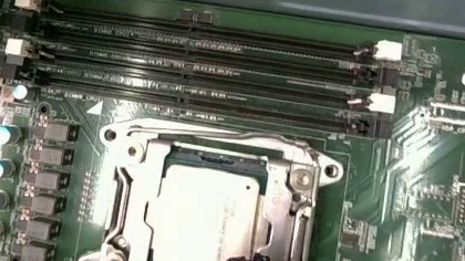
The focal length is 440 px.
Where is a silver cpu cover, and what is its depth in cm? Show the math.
Pixel: (178, 218)
Opposite edges: (111, 203), (310, 235)
Apparent span = sqrt((310 - 111)^2 + (235 - 203)^2) = 202 px
True span: about 8.2 cm
Distance = focal length * true span / apparent span = 440 * 8.2 / 202 = 17.9 cm
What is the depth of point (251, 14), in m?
0.190
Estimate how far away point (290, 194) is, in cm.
17.4
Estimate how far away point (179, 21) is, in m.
0.191
